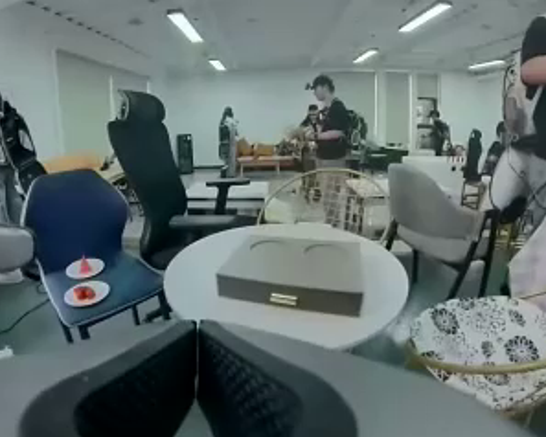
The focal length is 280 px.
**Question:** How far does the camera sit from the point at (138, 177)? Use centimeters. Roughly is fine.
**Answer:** 101 cm

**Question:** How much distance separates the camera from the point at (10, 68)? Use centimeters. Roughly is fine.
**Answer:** 180 cm

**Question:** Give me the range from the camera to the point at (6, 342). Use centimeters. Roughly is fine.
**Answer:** 93 cm

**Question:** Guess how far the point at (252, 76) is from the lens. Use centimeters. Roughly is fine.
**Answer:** 508 cm

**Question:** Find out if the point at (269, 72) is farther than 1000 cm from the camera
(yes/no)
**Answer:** No

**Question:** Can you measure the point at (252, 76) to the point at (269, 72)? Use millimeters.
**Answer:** 336 mm

